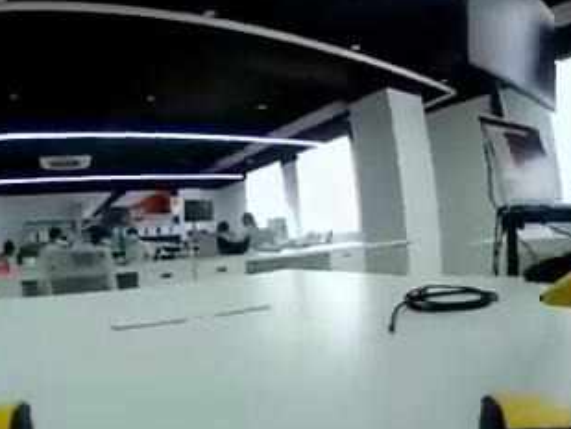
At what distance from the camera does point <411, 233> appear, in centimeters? Approx. 443 centimetres
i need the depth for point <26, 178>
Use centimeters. Approx. 511 centimetres
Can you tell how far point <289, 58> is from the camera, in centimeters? Approx. 396 centimetres
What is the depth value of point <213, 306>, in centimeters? Approx. 77 centimetres
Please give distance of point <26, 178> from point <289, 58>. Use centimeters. Approx. 438 centimetres
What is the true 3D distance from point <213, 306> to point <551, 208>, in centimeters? Approx. 79 centimetres
